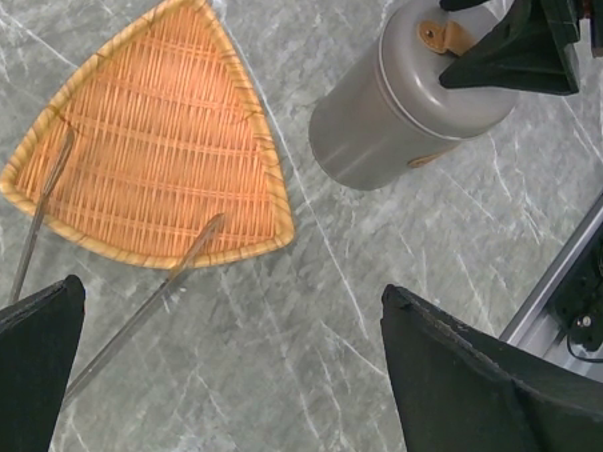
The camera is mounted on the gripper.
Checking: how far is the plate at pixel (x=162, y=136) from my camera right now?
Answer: 0.456 m
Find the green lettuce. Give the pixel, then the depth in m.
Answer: Can't see any green lettuce
